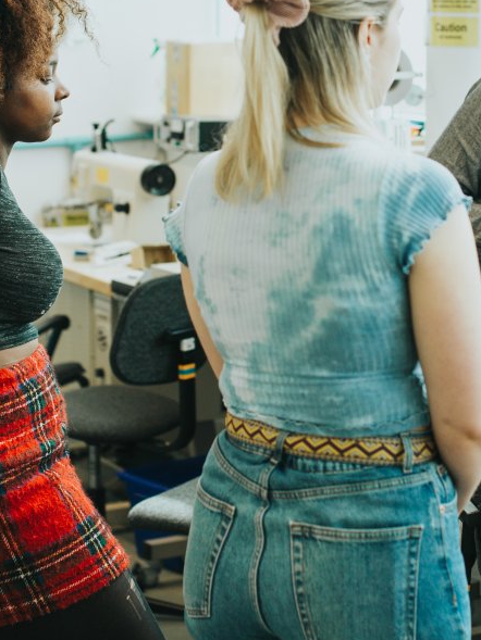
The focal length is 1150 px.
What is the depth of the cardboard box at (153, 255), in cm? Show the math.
Edges: (130, 263), (174, 255)
Actual span ≈ 14.7 cm
Span in the image = √((174 - 130)² + (263 - 255)²) = 45 px
Distance from the camera = focal length · actual span / span in the image = 1150 · 14.7 / 45 = 375.7 cm
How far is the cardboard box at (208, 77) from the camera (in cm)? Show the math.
Edges: (203, 42), (203, 120)
Actual span ≈ 29.4 cm
Span in the image = 120 - 42 = 78 px
Distance from the camera = focal length · actual span / span in the image = 1150 · 29.4 / 78 = 433.5 cm
